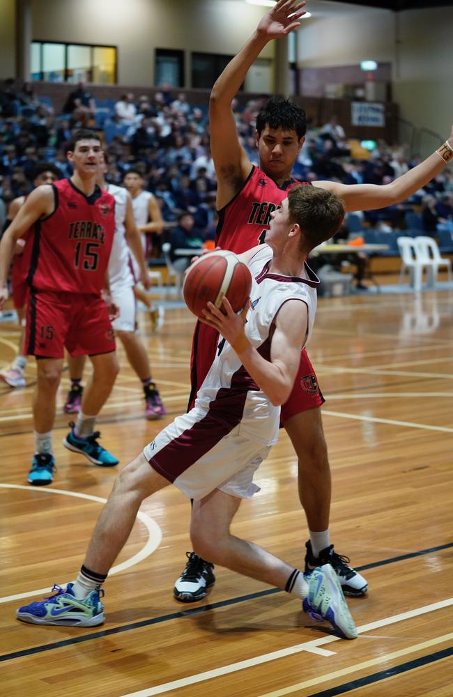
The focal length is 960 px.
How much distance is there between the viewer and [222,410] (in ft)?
10.2

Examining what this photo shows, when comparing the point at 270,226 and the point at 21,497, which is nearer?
the point at 270,226

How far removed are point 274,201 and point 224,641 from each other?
156 centimetres

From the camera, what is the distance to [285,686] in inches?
105

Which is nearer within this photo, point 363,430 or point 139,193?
point 363,430

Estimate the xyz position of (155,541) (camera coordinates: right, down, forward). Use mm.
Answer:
(-301, 819, 4082)

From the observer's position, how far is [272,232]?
3.02 meters

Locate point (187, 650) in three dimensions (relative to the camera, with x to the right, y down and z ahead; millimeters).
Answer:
(-120, 922, 2932)

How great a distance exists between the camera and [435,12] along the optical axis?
28.3 meters

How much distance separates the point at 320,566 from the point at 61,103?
67.2 feet

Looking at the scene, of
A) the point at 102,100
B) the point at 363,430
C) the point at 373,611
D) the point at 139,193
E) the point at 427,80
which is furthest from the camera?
the point at 427,80

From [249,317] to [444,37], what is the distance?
27.7m

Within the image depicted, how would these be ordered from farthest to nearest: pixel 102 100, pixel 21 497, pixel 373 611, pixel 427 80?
pixel 427 80
pixel 102 100
pixel 21 497
pixel 373 611

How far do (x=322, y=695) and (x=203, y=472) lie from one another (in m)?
0.79

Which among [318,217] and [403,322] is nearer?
[318,217]

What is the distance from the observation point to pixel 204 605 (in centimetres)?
336

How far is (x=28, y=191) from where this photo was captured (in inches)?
630

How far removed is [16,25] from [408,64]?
12365mm

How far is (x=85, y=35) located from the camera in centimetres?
2528

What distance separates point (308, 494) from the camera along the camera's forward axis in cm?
346

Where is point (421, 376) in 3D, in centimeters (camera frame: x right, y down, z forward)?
(174, 25, 856)

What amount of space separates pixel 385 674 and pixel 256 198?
5.59 ft

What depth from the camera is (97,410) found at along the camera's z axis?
5457mm
